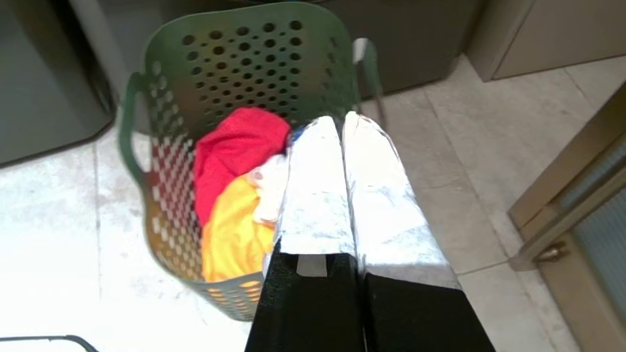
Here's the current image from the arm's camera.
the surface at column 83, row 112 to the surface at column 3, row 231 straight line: 24.0 cm.
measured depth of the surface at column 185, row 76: 69.0 cm.
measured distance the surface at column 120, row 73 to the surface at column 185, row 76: 11.6 cm.
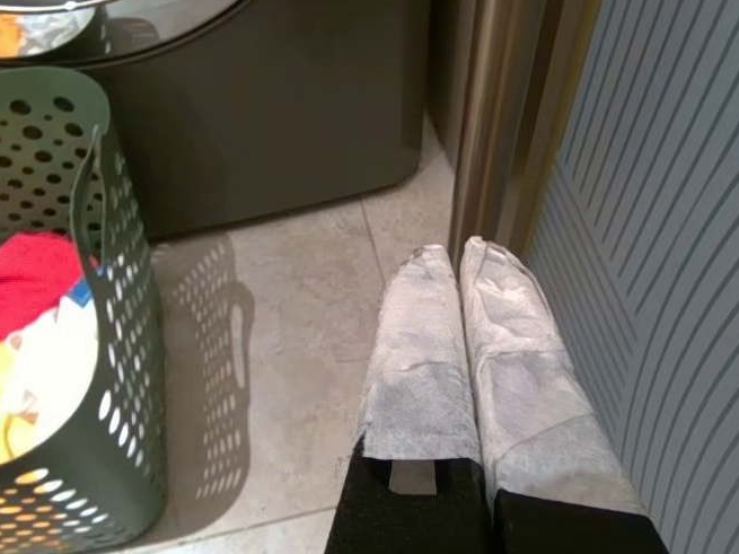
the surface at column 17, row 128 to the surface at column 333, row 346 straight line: 39.2 cm.
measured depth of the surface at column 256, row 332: 85.5 cm.
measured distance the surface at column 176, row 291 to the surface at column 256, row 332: 11.6 cm.
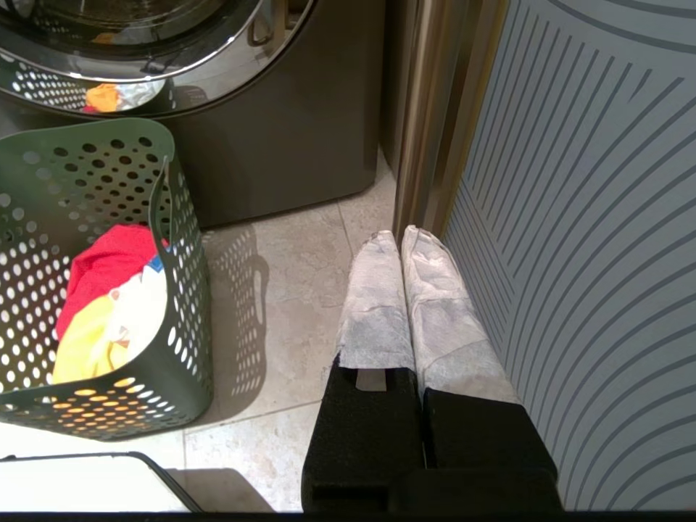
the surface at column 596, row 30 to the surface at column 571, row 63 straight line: 2.3 cm.
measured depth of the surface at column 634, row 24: 19.8 cm.
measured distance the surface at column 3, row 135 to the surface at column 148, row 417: 44.4 cm.
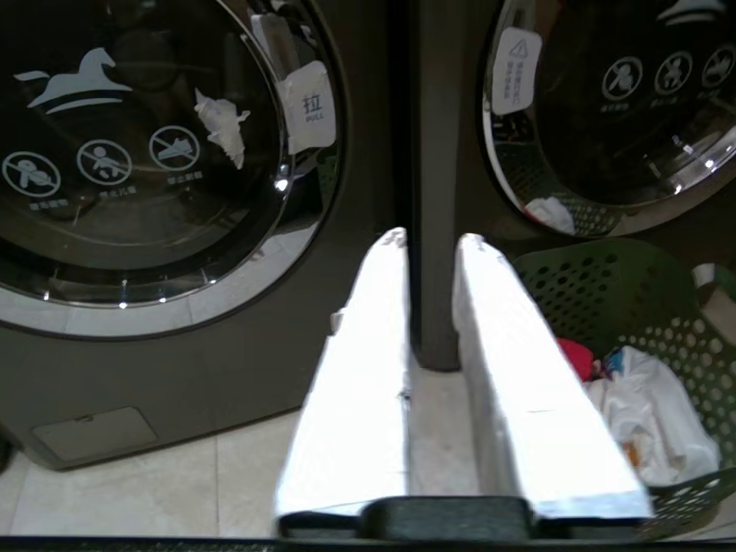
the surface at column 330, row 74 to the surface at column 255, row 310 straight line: 35.7 cm.
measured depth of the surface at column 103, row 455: 87.3 cm.
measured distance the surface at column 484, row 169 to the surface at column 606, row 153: 18.7 cm.
